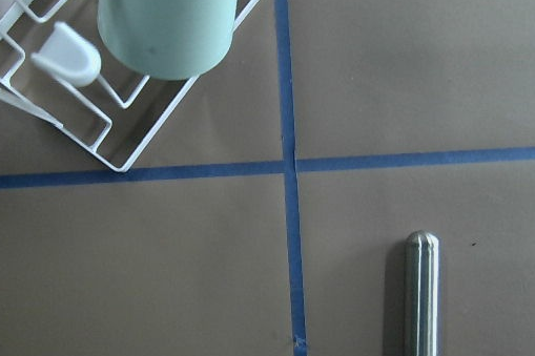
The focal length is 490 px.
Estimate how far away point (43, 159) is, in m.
0.356
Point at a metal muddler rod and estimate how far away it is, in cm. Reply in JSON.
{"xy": [423, 247], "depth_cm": 36.1}
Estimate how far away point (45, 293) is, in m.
0.360
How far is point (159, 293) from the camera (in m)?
0.363
